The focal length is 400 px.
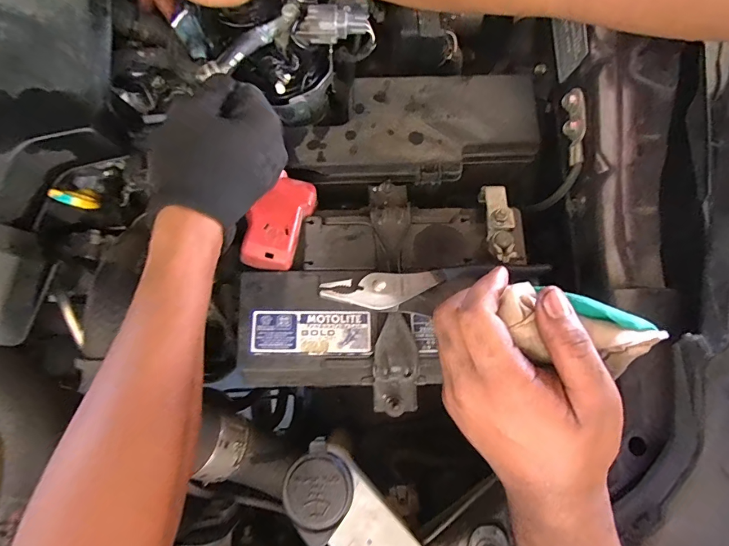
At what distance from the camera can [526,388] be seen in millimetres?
201

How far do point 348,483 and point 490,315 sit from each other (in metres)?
0.172

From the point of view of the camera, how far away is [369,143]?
407mm

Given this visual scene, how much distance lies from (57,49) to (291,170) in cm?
20.3

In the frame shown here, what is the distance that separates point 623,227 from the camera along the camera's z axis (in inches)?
13.70

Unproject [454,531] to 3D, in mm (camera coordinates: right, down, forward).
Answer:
(69, 198, 304)

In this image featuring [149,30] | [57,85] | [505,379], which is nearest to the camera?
[505,379]

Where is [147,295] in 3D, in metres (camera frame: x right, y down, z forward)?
(-0.134, 0.014, 0.246)

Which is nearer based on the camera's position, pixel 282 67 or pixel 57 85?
pixel 57 85

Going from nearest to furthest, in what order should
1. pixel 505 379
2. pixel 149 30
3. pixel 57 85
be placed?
pixel 505 379 → pixel 57 85 → pixel 149 30

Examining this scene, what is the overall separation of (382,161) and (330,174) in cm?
5.8

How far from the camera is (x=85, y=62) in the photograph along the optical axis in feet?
1.018

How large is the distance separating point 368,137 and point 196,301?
0.246 meters

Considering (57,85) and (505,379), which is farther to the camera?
(57,85)

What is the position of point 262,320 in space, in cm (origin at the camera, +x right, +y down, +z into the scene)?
(-9.2, 4.3, 35.6)

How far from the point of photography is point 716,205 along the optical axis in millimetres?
297

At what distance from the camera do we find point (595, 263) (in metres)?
0.360

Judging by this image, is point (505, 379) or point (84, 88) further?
point (84, 88)

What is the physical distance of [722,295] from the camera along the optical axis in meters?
0.289

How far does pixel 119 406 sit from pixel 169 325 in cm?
5.1

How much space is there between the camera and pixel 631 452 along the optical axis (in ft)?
1.008

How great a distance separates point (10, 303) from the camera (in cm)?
31.0

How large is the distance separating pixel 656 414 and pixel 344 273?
279 millimetres
